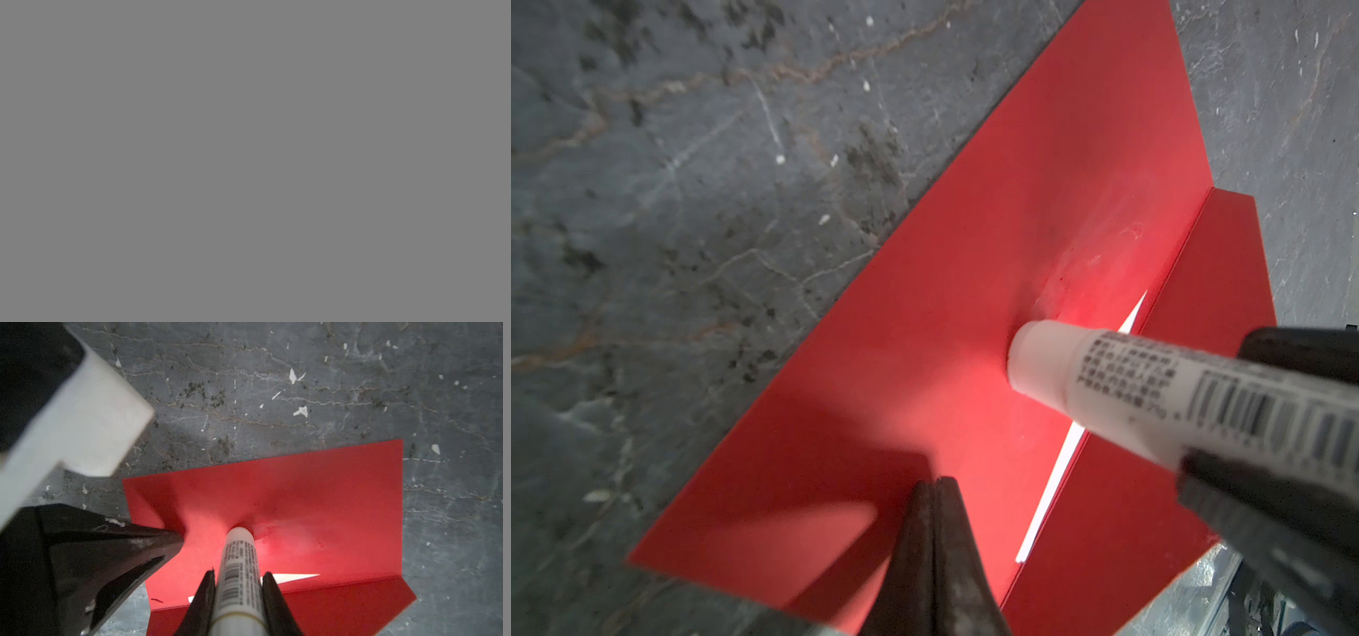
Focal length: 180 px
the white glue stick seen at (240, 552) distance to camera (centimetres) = 10.5
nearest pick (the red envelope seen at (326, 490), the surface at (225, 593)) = surface at (225, 593)
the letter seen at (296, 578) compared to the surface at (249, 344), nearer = surface at (249, 344)
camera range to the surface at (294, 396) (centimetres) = 13.3
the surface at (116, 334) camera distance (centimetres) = 12.6
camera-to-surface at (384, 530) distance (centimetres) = 14.7
